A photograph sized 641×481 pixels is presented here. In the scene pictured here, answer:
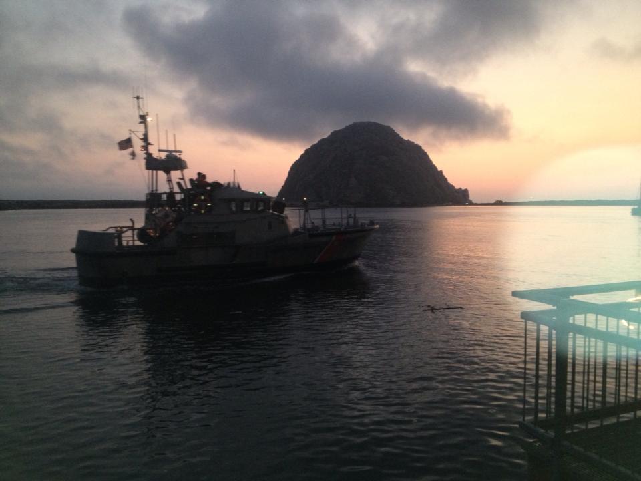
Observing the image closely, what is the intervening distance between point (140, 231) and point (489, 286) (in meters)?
26.1

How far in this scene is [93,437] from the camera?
11164 millimetres

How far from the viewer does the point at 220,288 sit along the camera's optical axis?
107 ft

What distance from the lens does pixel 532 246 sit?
67.3 m

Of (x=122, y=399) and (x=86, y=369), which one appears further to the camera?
(x=86, y=369)

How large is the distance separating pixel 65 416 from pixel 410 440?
9357mm

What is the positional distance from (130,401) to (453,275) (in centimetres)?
3146

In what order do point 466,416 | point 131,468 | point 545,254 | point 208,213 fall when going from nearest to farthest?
point 131,468 → point 466,416 → point 208,213 → point 545,254

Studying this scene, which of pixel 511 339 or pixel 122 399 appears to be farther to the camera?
pixel 511 339

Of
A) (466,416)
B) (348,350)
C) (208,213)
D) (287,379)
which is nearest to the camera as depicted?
(466,416)

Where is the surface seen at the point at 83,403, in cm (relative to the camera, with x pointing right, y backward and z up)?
(-702, -1325, -481)

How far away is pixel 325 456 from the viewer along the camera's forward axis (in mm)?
10172

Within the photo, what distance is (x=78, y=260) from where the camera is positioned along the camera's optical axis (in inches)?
1272

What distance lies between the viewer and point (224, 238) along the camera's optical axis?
32.3 metres

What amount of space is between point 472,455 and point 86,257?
96.3 ft

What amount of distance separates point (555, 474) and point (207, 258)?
28385 mm

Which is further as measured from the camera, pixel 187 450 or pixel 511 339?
pixel 511 339

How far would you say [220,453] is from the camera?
10.3 m

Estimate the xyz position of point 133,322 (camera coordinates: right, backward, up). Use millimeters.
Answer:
(-9982, -23891, -4360)

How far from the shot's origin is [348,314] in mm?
24812

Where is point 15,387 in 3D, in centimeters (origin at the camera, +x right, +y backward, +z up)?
(-998, -1464, -481)

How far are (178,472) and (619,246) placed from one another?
73.5 meters

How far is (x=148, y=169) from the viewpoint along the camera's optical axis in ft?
114
